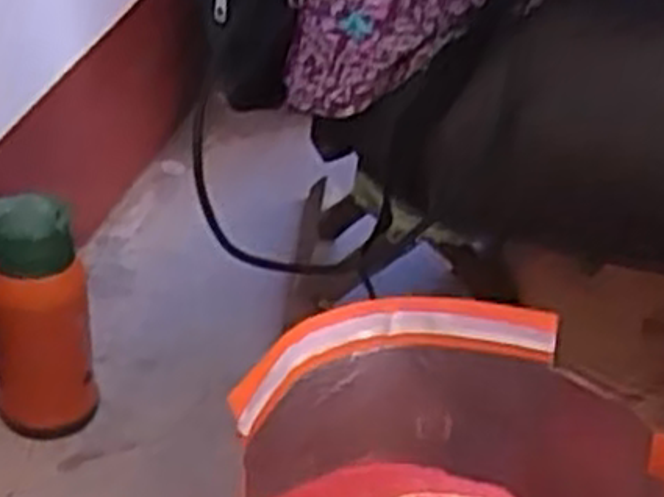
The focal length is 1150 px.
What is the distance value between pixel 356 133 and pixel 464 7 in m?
0.117

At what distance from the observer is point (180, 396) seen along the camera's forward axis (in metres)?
0.954

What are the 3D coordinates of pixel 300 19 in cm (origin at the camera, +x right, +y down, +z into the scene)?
(-2.2, -15.4, 78.3)

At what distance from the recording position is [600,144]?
0.671 m

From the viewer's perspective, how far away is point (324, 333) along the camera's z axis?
1.978 ft

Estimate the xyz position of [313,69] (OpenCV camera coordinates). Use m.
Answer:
(-0.013, -0.119, 0.775)

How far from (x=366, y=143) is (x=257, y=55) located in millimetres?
113

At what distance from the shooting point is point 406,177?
0.798 meters

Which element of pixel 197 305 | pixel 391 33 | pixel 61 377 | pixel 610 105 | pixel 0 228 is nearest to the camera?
pixel 610 105

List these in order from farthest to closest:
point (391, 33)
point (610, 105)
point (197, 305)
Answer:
point (197, 305) > point (391, 33) > point (610, 105)

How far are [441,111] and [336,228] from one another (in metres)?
0.449

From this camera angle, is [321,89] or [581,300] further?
[581,300]

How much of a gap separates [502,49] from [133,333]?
1.684 feet

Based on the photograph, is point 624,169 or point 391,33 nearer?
point 624,169

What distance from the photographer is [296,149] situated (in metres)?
1.195

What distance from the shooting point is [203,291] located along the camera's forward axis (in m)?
1.083

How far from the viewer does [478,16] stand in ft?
2.330

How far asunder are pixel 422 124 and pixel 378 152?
5.2 centimetres

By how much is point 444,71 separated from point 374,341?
0.192 m

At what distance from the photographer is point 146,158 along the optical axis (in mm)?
1280

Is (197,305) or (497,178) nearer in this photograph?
(497,178)

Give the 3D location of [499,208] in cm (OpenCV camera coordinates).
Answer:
(10.8, -2.6, 76.4)

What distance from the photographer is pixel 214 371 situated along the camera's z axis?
96.2 cm
